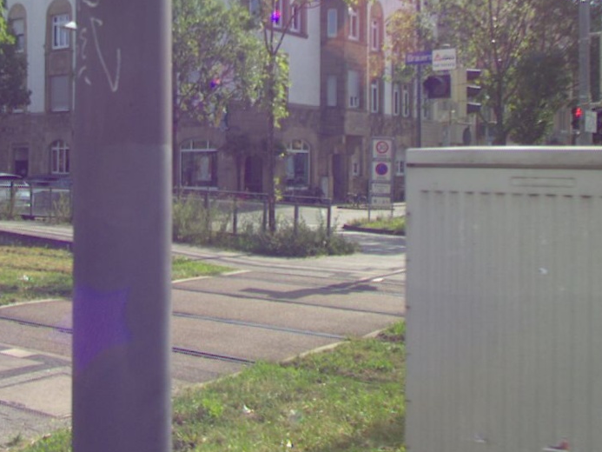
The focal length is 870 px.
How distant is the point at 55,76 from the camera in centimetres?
4775

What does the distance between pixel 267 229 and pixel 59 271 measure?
16.9 feet

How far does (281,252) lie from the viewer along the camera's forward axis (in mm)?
15575

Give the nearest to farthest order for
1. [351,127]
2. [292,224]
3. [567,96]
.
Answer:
[292,224] → [567,96] → [351,127]

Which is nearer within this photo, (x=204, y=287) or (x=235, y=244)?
(x=204, y=287)

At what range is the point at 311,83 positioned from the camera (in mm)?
44894

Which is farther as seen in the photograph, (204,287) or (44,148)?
(44,148)

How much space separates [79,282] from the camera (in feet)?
37.9

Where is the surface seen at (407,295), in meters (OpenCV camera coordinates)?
(1.30, 0.84, 11.57)

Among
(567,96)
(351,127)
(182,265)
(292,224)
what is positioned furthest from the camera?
(351,127)

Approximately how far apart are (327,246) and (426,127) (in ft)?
139

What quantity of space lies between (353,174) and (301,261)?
113 ft

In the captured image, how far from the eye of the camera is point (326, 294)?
11.3 m

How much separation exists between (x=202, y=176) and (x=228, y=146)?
2.89 m

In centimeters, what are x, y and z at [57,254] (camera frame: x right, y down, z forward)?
(-436, 54, 1526)

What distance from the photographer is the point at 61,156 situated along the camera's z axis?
50.9 metres

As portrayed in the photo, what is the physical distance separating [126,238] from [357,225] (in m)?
11.4

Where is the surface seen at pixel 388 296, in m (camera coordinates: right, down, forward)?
(1.05, 0.84, 11.41)

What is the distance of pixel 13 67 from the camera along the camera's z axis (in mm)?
38688

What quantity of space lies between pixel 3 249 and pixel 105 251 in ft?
8.78

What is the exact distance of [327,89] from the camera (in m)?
45.9

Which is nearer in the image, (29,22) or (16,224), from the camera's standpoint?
(16,224)

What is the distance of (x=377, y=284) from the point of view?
12.5 m
